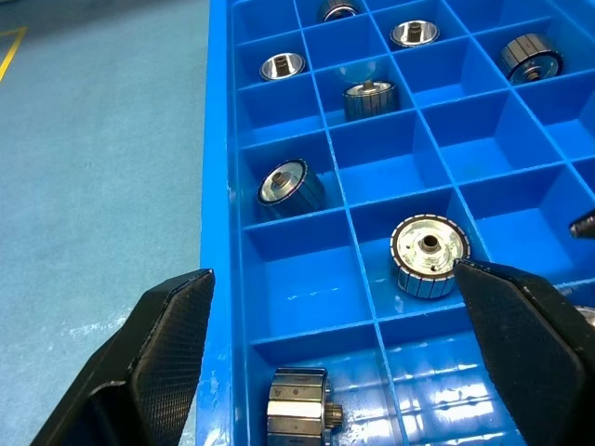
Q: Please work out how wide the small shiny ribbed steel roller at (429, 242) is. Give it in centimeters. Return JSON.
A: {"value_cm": 3.4}
